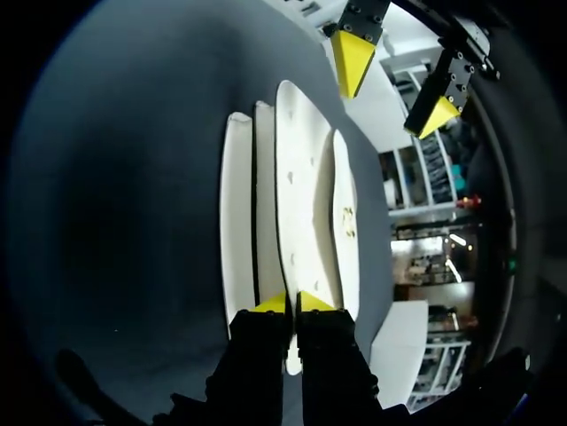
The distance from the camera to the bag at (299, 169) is 12.2 cm.
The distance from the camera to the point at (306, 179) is 12.9 cm.
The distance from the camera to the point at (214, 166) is 13.1 cm.
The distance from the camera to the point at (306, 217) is 12.3 cm.
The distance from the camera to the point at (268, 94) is 19.0 cm.
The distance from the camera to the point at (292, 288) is 10.1 cm.
